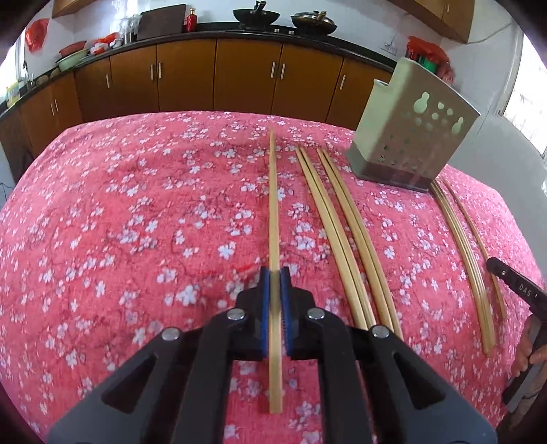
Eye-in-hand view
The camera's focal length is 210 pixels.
1. Can you tell how far the single bamboo chopstick at x=272, y=205 is from the camera? Use m. Format: JSON
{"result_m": 0.155}
2. Given the pink flowered cloth at x=137, y=222 and the beige perforated utensil holder at x=410, y=137, return the one farther from the camera. Format: JSON
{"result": "beige perforated utensil holder"}
3. From the single bamboo chopstick at x=272, y=205, how far is the beige perforated utensil holder at x=410, y=137? Use m. Format: JSON
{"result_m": 0.162}
4. Does the point at x=155, y=153 or the point at x=150, y=196 sit farther from the camera? Format: JSON
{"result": "point at x=155, y=153"}
5. Q: distance between the point at x=373, y=251 and the pink flowered cloth at x=137, y=222? Use m. Format: JSON
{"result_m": 0.182}
6. quick check: the point at x=342, y=148 or the point at x=165, y=199 closer to cam? Format: JSON
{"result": "point at x=165, y=199"}
7. Along the viewing direction, how far away is the point at x=444, y=243? Use m. Format: JSON
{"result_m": 0.176}
8. For the log: distance between the point at x=173, y=225 and the point at x=342, y=148? Use m. Format: JSON
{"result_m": 0.218}
